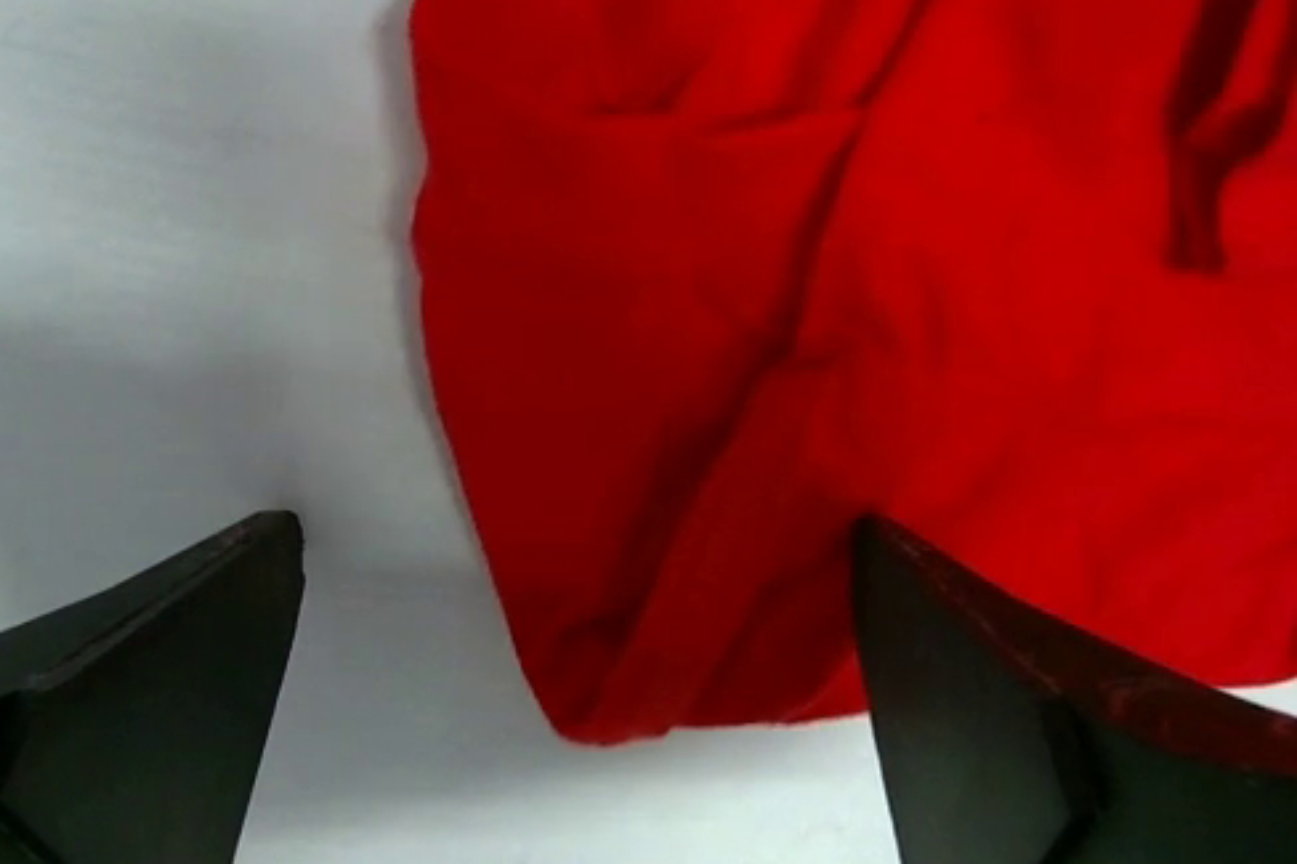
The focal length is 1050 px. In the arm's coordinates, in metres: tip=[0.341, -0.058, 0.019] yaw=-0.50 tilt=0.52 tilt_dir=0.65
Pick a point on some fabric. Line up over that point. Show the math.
Fabric: at (960, 158)
Spot straight below the gripper: (563, 521)
Gap right in the image ≈ 0.056 m
Gap up in the image ≈ 0.051 m
Image right, in the arm's axes = (cos(yaw), sin(yaw)) = (cos(-0.50), sin(-0.50)) = (0.878, -0.479)
Image up, in the arm's axes = (-sin(yaw), cos(yaw)) = (0.479, 0.878)
Move = gap right * image right + gap up * image up = 0.056 * (0.878, -0.479) + 0.051 * (0.479, 0.878) = (0.074, 0.018) m
Target = tip + move = (0.341, -0.058) + (0.074, 0.018) = (0.415, -0.040) m
Distance to move = sqrt(0.074^2 + 0.018^2) = 0.076 m
Lined up already (within 0.02 m)? 0.076 >= 0.02, so no
